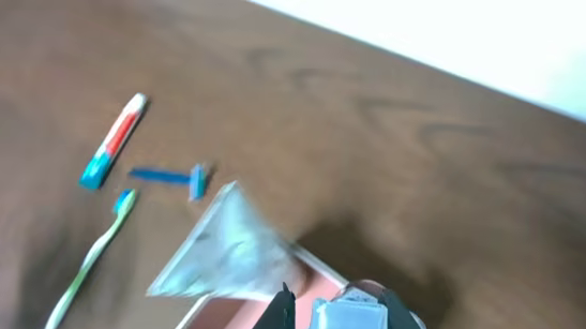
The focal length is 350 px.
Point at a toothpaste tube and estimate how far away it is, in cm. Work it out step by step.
Location: (96, 170)
Endpoints: (87, 187), (141, 94)
Apparent size = √((141 − 87)² + (187 − 94)²) = 108 px
Physical size ≈ 15.1 cm
Depth = focal length × physical size / apparent size = 350 × 15.1 / 108 = 48.9 cm
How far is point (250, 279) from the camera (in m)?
0.263
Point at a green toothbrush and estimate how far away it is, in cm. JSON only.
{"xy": [122, 208], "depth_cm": 44.6}
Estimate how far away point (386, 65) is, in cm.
49.1
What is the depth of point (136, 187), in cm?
46.8
